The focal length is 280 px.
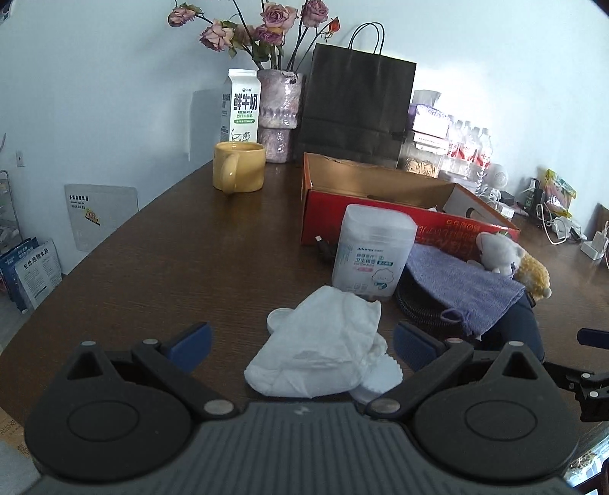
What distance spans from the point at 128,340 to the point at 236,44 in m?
0.632

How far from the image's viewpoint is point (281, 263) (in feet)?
1.029

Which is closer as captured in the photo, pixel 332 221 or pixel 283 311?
pixel 283 311

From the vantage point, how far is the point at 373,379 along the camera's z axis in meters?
0.174

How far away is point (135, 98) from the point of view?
0.709 metres

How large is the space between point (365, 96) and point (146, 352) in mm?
696

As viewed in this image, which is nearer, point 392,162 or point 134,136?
point 392,162

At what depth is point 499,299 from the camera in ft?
0.714

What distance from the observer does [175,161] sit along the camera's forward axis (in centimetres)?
81.9

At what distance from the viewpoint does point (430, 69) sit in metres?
0.620

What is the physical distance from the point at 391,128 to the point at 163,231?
567 mm

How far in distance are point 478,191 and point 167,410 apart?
0.946 metres

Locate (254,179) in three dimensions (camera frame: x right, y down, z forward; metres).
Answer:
(-0.085, -0.130, 0.483)

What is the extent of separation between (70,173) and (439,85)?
1371mm

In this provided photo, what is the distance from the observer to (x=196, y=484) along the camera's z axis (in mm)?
34

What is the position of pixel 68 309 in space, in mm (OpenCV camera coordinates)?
(-222, 53, 197)

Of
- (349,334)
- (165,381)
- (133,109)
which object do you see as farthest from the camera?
(133,109)

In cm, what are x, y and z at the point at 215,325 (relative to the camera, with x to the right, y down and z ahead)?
(-7.2, 5.9, 22.2)

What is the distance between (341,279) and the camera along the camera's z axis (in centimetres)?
26.1

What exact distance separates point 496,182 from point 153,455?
96.1cm

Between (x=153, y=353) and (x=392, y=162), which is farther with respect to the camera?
(x=392, y=162)

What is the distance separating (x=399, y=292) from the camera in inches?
10.74

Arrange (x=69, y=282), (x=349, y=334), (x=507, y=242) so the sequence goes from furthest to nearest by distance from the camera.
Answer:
(x=507, y=242) > (x=69, y=282) > (x=349, y=334)
